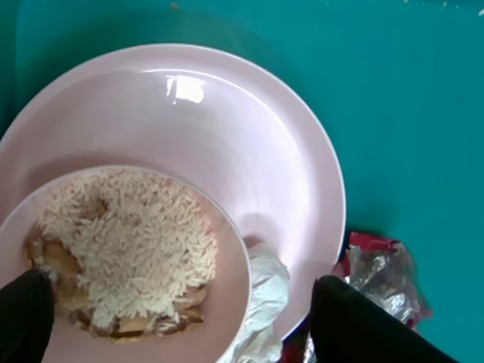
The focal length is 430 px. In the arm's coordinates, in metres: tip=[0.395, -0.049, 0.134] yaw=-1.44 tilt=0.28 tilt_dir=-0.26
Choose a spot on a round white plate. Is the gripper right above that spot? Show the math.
Round white plate: at (175, 109)
Spot straight below the gripper: (154, 156)
Offset right in the picture ≈ 0.010 m
Offset up in the picture ≈ 0.026 m
Picture right, in the arm's axes = (cos(yaw), sin(yaw)) = (cos(-1.44), sin(-1.44)) = (0.130, -0.991)
Picture up, in the arm's axes = (-sin(yaw), cos(yaw)) = (0.991, 0.130)
Move = offset right · picture right + offset up · picture up = 0.010 · (0.130, -0.991) + 0.026 · (0.991, 0.130) = (0.027, -0.007) m
Goal = tip + move = (0.395, -0.049) + (0.027, -0.007) = (0.422, -0.056) m
Length of the move = √(0.027² + (-0.007)²) = 0.028 m
Lined up (within 0.02 m)? 0.028 ≥ 0.02, so no
